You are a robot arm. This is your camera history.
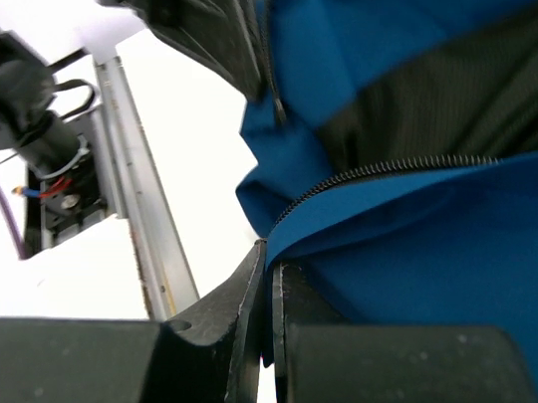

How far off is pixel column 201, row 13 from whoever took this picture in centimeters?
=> 18.1 centimetres
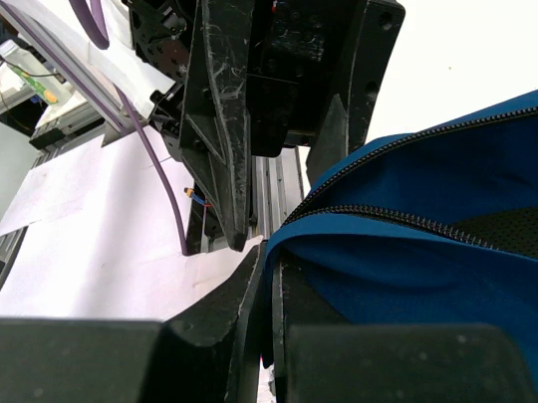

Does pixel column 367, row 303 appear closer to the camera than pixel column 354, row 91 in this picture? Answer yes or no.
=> yes
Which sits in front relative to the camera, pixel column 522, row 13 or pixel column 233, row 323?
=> pixel column 233, row 323
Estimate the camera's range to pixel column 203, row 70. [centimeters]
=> 19.5 centimetres
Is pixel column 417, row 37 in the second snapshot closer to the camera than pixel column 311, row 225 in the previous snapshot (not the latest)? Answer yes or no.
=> no
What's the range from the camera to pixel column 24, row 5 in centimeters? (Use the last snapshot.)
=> 40.2 centimetres
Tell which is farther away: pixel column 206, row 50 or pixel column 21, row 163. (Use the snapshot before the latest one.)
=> pixel column 21, row 163
